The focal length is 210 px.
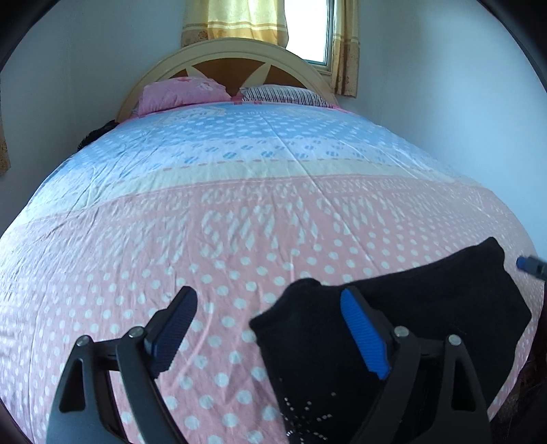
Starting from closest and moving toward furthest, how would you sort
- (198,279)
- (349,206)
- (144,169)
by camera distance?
(198,279) < (349,206) < (144,169)

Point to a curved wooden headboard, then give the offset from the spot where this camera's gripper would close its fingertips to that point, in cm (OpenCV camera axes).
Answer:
(236, 58), offset (-23.4, -138.9, 105.1)

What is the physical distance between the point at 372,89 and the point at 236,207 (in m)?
2.189

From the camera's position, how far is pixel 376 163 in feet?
1.393

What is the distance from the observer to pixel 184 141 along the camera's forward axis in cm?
47.0

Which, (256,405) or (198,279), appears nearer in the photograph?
(256,405)

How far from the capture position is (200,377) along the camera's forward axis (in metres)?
0.112

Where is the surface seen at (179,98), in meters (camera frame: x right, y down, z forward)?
(-0.518, -0.807, 0.973)

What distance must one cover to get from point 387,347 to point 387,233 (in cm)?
20.4

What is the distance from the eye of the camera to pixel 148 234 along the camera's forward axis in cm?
21.5

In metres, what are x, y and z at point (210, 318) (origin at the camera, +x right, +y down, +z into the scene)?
(-0.043, 0.065, 0.149)

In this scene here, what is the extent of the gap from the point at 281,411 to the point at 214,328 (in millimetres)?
78

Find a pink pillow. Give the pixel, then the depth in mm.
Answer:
[181, 94], 970 mm

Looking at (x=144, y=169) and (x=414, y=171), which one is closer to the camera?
(x=144, y=169)

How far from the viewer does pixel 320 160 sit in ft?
1.300

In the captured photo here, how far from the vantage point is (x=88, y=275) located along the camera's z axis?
16.2 cm

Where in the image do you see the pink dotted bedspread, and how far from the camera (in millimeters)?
(239,256), 200 millimeters

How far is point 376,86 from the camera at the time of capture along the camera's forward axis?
4.958 ft

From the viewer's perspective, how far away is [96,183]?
312 millimetres

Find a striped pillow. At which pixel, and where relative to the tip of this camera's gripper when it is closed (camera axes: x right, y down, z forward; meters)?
(284, 92), offset (0.121, -1.017, 1.083)

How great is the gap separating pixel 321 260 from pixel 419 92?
2.061 m
